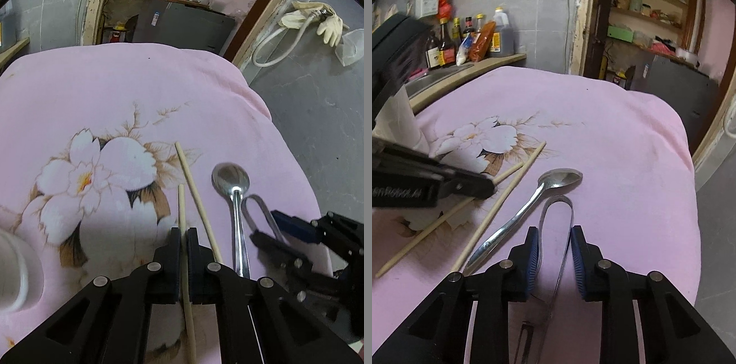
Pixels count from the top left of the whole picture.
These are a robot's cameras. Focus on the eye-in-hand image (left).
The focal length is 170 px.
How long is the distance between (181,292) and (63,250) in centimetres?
8.3

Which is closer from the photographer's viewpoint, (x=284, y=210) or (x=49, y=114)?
(x=49, y=114)

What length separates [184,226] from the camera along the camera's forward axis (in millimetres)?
124

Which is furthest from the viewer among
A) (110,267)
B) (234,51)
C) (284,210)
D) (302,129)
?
(234,51)

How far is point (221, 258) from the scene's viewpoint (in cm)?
12.2

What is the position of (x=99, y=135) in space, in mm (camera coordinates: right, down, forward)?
(-72, -41, 134)

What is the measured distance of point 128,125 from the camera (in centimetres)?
15.0

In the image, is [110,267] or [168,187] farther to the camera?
[168,187]

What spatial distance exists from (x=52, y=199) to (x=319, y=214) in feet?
1.00

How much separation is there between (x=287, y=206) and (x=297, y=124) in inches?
26.67

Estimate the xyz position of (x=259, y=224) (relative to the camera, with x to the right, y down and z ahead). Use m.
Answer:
(0.073, 0.039, 0.146)

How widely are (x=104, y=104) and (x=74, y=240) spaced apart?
0.13 metres

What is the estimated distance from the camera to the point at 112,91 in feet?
0.54

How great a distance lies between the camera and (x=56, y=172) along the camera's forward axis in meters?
0.11

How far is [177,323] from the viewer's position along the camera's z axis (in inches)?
3.34

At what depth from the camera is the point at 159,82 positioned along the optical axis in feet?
0.65

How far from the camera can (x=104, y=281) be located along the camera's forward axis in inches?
2.50
